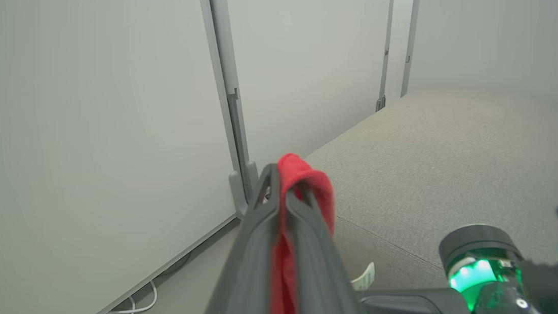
pixel x=337, y=129 depth from viewpoint: 127.7 centimeters.
distance camera to pixel x=441, y=29: 116.0 centimeters.
depth reading for pixel x=59, y=203: 50.7 centimeters.
